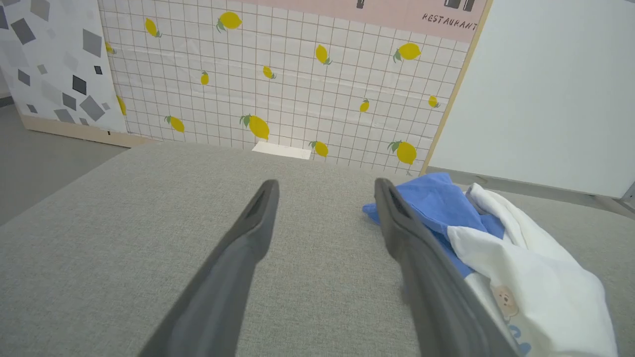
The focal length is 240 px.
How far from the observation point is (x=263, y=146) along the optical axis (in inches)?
37.20

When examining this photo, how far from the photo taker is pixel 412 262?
0.070 metres

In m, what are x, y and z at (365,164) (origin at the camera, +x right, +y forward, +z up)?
(0.196, 0.973, 0.022)

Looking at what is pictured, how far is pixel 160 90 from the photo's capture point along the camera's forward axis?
0.895 metres

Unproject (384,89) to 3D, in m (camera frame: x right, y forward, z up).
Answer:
(0.233, 0.837, 0.277)

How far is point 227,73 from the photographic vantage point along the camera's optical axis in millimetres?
846

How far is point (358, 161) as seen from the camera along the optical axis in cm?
97.7

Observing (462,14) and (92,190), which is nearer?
(92,190)

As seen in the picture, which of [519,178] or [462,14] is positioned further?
[519,178]

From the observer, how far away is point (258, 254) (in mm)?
84

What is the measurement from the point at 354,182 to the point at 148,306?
11.83 inches

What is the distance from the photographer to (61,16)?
0.773m

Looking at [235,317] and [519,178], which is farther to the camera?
[519,178]

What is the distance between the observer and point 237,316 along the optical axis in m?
0.067

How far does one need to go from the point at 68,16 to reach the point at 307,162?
3.403 feet

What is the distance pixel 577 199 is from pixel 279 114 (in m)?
1.587

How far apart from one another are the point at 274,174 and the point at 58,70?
1126mm

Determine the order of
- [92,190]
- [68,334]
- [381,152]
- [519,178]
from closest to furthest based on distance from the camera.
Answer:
[68,334] → [92,190] → [381,152] → [519,178]

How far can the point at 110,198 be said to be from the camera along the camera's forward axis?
29.1cm

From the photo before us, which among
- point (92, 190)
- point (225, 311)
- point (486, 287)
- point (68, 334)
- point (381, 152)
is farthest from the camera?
point (381, 152)

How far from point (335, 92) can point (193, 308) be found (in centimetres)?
85.9

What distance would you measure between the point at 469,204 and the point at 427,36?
0.695 metres

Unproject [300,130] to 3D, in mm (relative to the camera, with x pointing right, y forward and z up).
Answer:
(-64, 934, 152)
